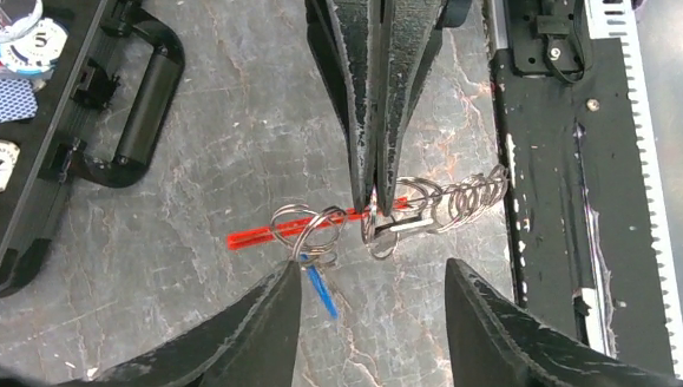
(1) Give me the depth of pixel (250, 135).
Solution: roughly 17.0 inches
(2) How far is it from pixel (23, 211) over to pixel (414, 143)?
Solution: roughly 11.5 inches
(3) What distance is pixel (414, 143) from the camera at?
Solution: roughly 16.8 inches
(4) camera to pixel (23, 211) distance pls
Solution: roughly 14.3 inches
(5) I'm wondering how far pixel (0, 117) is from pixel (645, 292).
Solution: roughly 19.9 inches
